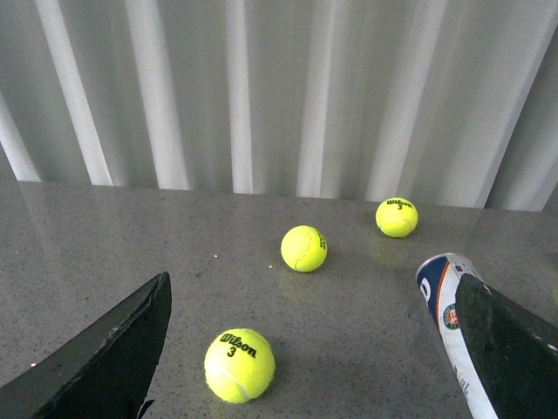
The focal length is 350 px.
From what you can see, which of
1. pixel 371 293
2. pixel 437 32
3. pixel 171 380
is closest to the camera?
pixel 171 380

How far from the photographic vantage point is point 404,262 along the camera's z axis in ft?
1.811

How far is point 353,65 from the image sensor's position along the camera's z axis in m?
0.583

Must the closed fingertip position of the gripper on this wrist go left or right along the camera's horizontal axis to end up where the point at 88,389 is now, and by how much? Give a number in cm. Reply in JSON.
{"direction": "left", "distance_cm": 4.4}

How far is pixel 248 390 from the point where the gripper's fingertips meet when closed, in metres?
0.260

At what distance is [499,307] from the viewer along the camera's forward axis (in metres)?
0.083

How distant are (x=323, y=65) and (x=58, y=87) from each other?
0.479 m

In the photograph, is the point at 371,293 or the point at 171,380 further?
the point at 371,293

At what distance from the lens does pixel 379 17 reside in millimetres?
549

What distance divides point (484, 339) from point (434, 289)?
33.4 centimetres

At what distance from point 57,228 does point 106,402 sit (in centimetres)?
61.8

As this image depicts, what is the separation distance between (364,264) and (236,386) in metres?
0.294

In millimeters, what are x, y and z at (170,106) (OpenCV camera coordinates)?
(-195, -193, 624)

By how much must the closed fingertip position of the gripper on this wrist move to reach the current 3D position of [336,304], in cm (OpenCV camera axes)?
(6.8, 9.8, 36.3)

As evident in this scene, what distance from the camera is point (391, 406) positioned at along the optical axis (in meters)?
0.347

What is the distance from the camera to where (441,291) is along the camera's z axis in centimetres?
37.9

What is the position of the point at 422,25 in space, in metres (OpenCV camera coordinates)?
(0.226, -0.297, 0.543)

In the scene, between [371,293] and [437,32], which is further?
[437,32]

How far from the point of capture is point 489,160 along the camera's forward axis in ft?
2.134

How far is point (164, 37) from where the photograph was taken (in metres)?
0.559

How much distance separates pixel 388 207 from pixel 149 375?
553mm

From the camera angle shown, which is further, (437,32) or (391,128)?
(391,128)

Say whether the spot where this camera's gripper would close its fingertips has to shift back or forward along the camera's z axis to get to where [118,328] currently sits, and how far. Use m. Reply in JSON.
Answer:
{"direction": "back", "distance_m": 0.028}

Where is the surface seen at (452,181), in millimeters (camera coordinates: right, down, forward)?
(350, -67, 699)

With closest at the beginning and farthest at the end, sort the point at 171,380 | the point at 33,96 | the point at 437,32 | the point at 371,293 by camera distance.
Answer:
1. the point at 171,380
2. the point at 371,293
3. the point at 437,32
4. the point at 33,96

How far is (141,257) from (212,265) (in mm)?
111

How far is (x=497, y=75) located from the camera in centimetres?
58.0
